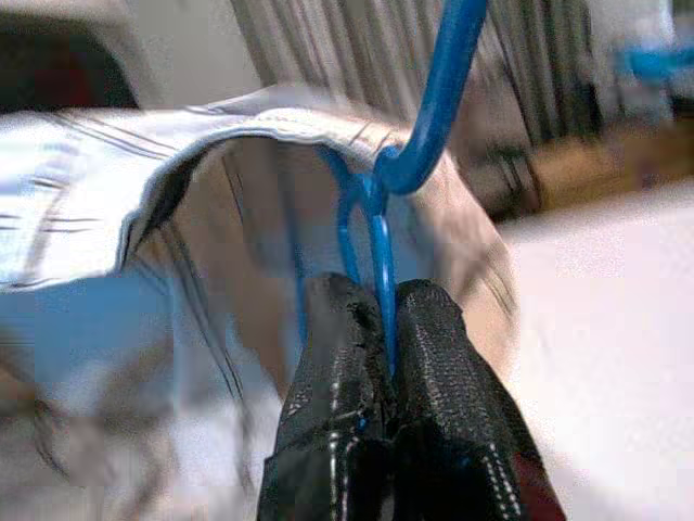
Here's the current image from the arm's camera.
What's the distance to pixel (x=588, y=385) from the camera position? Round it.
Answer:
0.36 meters.
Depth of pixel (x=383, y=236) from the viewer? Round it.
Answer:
It's 0.09 meters away.
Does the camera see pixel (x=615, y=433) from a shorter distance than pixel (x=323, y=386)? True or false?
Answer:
False
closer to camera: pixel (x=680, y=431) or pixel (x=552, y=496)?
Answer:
Pixel (x=552, y=496), I think.
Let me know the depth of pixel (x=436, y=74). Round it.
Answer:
About 0.07 meters.
